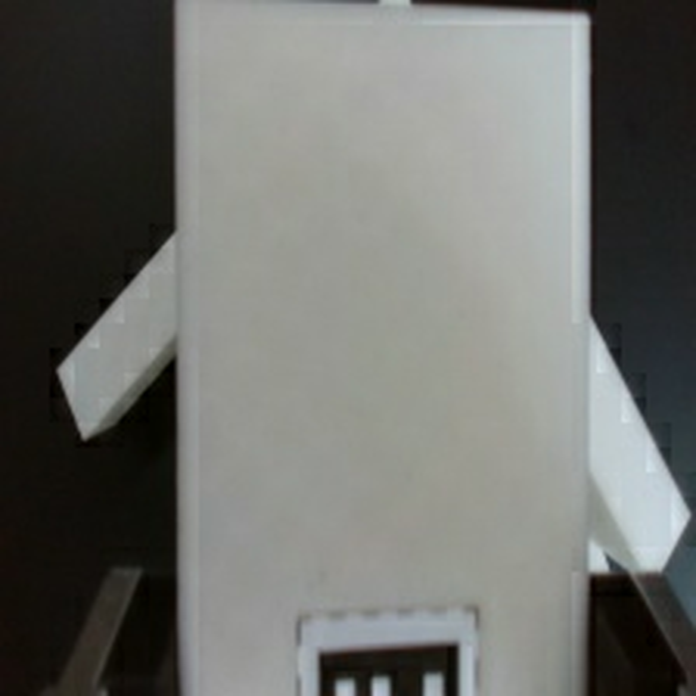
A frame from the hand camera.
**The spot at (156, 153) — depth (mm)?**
In this image, the depth of the spot at (156, 153) is roughly 234 mm.

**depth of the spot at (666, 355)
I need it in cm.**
In this image, the depth of the spot at (666, 355) is roughly 23.7 cm.

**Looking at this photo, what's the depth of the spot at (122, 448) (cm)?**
The depth of the spot at (122, 448) is 23.8 cm.

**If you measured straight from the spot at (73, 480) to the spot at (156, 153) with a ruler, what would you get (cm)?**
Taking depth into account, the spot at (73, 480) and the spot at (156, 153) are 9.8 cm apart.

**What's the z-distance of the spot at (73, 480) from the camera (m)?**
The spot at (73, 480) has a depth from the camera of 0.238 m.

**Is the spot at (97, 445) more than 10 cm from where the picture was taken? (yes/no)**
yes

